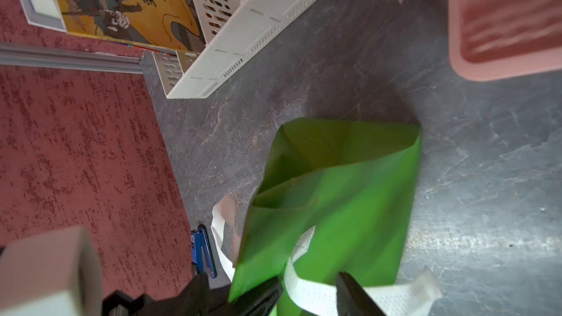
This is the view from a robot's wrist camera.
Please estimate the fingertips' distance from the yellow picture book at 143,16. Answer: Close to 12.3 in.
